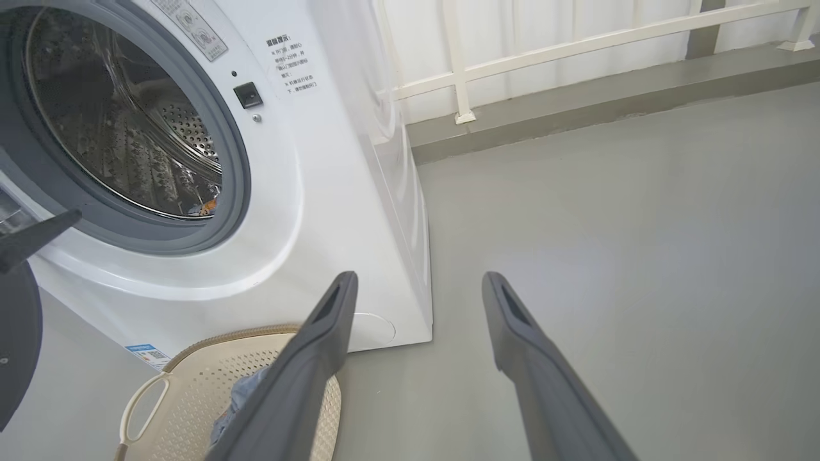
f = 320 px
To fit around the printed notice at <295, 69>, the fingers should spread 3.2 cm.
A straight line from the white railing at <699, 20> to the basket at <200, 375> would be 155.8 cm long.
